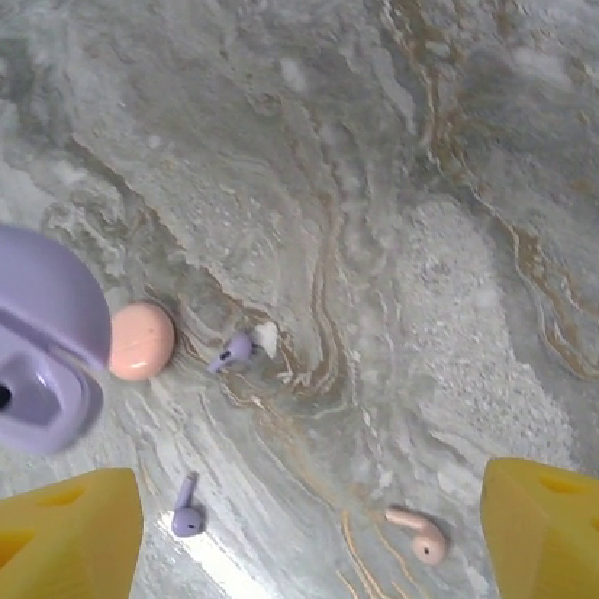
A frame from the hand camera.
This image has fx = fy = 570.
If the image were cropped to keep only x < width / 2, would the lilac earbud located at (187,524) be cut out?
no

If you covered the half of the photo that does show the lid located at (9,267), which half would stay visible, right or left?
right

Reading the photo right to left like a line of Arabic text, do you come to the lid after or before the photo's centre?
after

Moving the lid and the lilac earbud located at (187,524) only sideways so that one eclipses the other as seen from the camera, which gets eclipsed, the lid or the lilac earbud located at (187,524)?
the lilac earbud

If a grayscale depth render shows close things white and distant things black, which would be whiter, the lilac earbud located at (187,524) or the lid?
the lid

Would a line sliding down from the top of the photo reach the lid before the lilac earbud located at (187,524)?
yes

